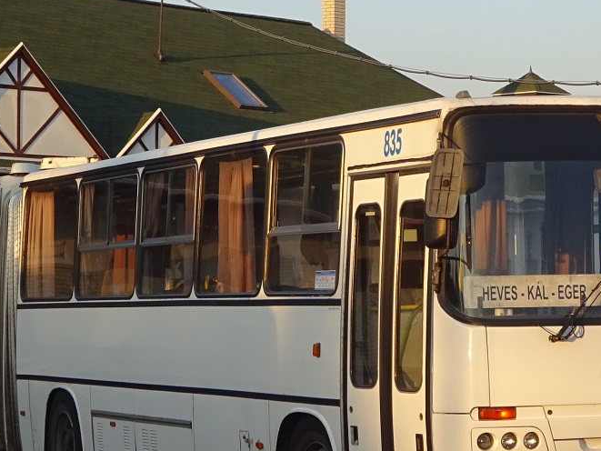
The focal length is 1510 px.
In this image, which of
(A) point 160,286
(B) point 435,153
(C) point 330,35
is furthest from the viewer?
(C) point 330,35

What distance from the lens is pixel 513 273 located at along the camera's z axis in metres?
9.02

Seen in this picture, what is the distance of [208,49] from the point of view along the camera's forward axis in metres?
41.3

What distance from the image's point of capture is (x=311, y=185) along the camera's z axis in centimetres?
1066

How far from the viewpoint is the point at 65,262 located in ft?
47.8

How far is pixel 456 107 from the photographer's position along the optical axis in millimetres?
9210

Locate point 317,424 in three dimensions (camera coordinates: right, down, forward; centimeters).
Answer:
(12, 136, 1030)

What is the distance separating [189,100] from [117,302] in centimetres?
2390

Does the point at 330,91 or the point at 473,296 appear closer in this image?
the point at 473,296

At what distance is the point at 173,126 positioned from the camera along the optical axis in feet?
113

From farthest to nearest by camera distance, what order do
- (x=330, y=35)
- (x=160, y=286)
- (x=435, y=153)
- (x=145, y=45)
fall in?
(x=330, y=35) > (x=145, y=45) > (x=160, y=286) > (x=435, y=153)

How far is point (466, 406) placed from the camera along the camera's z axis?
877 cm

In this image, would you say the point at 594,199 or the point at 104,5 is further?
the point at 104,5

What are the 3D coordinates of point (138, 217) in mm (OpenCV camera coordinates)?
(-1408, -66, 13185)

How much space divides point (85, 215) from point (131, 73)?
2368cm

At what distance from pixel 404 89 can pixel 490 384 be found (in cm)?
3438

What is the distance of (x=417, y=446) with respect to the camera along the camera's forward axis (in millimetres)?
9090

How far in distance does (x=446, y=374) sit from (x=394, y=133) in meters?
1.74

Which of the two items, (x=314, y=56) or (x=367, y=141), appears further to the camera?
(x=314, y=56)

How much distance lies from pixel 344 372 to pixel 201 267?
99.0 inches

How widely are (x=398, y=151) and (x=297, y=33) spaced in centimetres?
3688

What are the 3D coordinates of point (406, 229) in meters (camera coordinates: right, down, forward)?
(0.67, 0.03, 9.53)

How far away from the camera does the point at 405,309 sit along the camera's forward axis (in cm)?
940
